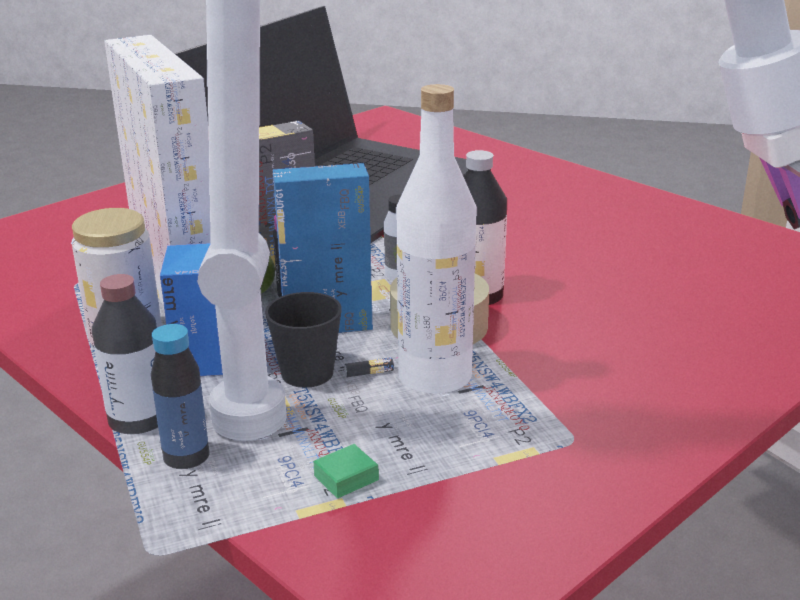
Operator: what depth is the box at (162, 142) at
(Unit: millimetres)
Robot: 1013
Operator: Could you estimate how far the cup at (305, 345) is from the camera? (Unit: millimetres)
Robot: 988
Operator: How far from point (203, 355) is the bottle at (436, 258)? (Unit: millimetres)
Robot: 270
